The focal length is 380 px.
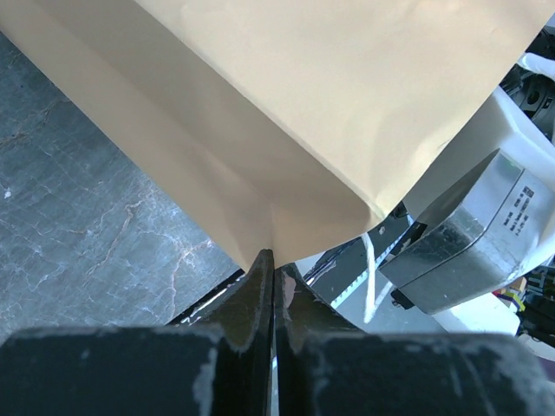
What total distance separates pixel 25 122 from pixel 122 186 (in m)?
0.077

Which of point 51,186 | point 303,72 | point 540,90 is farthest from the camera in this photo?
point 51,186

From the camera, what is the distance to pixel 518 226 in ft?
0.366

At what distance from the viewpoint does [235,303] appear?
0.297ft

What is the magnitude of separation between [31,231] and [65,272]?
0.039 m

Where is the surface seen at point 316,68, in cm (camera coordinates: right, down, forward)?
(1.1, -3.8, 10.2)

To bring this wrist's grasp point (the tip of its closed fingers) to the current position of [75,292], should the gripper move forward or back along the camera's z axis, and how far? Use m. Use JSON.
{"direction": "forward", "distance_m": 0.137}

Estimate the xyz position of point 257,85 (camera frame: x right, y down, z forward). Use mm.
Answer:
(-5, -33, 100)

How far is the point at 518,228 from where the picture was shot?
0.112m

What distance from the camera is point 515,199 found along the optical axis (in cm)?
11.4

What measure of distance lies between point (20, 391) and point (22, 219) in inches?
10.85

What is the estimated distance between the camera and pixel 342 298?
0.476 m

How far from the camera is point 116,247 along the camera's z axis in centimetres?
30.1

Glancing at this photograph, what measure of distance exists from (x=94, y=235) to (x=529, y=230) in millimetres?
281

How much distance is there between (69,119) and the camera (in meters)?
0.266

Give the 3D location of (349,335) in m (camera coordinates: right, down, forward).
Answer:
(0.006, 0.011, 0.033)

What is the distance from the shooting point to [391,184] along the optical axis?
9.8cm

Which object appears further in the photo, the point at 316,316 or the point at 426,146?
the point at 426,146

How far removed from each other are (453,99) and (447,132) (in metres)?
0.010

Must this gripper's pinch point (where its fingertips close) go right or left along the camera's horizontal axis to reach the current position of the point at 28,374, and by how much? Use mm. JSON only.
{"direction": "left", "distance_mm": 20}

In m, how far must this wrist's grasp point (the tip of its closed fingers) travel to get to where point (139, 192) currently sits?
0.194

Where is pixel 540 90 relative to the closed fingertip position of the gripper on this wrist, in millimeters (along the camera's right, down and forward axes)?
(113, -69, 8)

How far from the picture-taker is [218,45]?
0.100 metres

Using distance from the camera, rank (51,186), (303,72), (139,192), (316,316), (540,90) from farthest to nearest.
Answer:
(139,192) > (51,186) > (540,90) > (303,72) > (316,316)

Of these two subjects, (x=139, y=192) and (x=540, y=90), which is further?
(x=139, y=192)

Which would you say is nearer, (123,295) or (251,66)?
(251,66)
